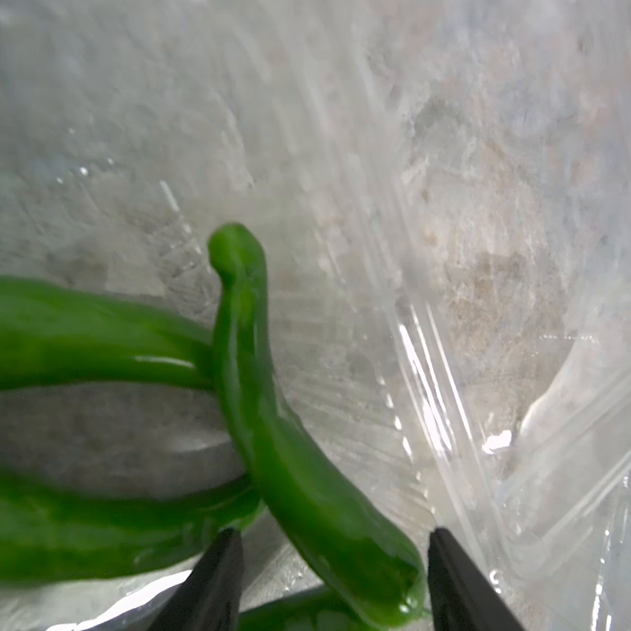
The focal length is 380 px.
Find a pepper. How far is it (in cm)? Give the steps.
Pixel: (272, 427)
Edge pixels: (222, 297), (392, 627)
Size in the image = sqrt((392 - 222)**2 + (627 - 297)**2) = 371 px
Physical size ~ 8.0 cm
Depth = focal length * physical size / size in the image = 380 * 8.0 / 371 = 8.2 cm
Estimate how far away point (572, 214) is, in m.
0.221
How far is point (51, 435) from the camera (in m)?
0.091
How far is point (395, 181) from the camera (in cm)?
14.3
